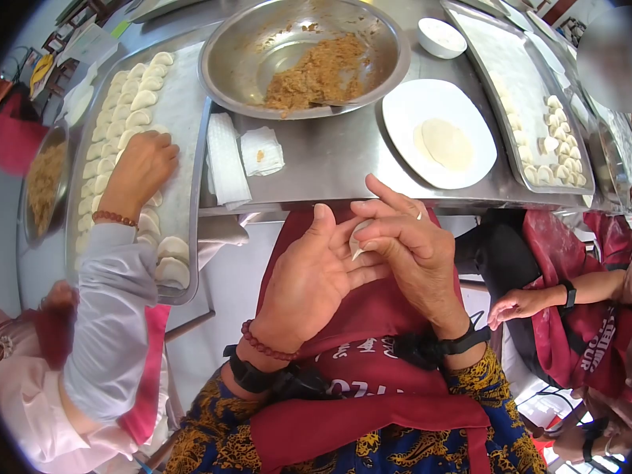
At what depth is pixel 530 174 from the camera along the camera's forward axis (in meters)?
0.283

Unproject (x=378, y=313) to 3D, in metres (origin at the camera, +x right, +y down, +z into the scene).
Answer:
(0.085, 0.105, 0.314)

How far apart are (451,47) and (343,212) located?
386 millimetres

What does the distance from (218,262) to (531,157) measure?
3.294 feet

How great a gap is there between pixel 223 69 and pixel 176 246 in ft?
0.902

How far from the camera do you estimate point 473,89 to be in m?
0.322

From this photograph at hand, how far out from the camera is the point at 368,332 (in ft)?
0.965

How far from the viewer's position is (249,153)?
0.988 feet

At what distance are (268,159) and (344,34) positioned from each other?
263mm

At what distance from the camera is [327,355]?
10.97 inches

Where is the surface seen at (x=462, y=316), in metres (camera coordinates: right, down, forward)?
(0.158, 0.087, 0.218)

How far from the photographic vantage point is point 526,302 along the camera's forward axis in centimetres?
33.8

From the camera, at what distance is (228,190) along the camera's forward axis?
291 millimetres

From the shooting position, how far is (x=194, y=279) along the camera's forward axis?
27.5cm

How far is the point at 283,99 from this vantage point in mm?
294

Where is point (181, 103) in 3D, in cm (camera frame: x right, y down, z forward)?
(-23.2, -22.6, 32.1)

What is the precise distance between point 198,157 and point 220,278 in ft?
2.286
